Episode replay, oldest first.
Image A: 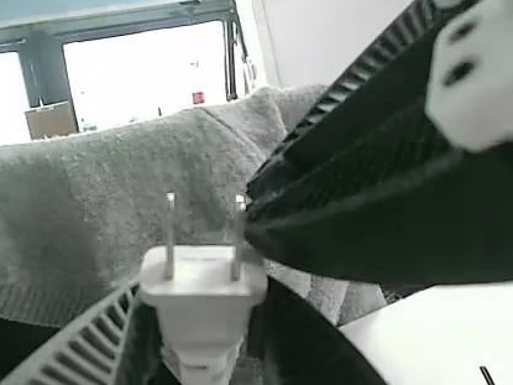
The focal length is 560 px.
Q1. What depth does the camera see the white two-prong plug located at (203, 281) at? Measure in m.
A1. 0.110m

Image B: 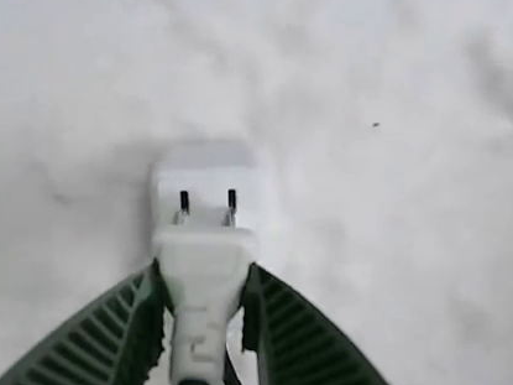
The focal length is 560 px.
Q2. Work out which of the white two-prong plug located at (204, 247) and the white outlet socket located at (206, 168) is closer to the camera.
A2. The white two-prong plug

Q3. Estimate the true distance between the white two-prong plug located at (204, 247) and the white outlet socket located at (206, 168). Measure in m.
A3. 0.033m

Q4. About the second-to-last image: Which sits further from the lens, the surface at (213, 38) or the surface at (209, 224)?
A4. The surface at (213, 38)

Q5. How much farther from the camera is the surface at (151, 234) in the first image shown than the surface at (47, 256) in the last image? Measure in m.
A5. 0.211m

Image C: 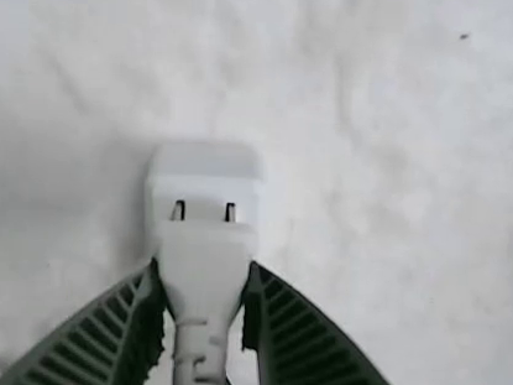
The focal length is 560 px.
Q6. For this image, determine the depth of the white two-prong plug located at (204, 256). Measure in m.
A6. 0.122m

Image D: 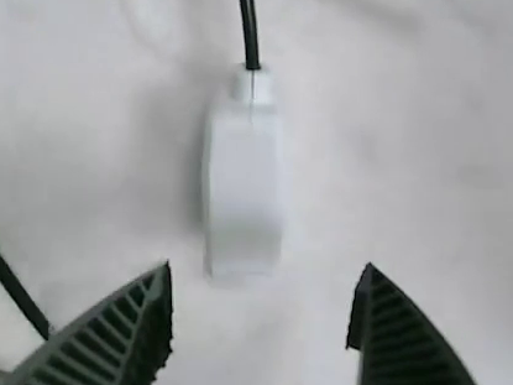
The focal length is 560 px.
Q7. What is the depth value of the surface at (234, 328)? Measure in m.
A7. 0.200m

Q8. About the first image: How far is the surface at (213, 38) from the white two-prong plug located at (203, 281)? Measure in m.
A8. 2.132m

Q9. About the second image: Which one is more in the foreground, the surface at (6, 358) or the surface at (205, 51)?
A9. The surface at (205, 51)

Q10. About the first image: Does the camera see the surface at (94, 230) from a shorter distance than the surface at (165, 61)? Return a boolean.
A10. True

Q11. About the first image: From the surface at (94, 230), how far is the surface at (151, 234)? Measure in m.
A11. 0.039m

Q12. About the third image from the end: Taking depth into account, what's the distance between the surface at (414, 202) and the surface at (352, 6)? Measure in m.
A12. 0.055m

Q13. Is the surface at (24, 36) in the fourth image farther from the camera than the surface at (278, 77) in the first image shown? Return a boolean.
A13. False

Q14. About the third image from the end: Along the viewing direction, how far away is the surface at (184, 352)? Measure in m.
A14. 0.111m

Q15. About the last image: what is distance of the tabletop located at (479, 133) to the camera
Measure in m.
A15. 0.165m

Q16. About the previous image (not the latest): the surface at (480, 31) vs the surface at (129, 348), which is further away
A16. The surface at (480, 31)

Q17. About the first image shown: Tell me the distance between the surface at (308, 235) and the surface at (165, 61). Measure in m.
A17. 2.063m

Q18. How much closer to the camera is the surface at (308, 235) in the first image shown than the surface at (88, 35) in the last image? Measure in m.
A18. 0.037m

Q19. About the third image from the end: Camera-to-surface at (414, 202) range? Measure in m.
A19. 0.158m

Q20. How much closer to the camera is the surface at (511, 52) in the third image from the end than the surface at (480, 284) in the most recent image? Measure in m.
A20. 0.055m

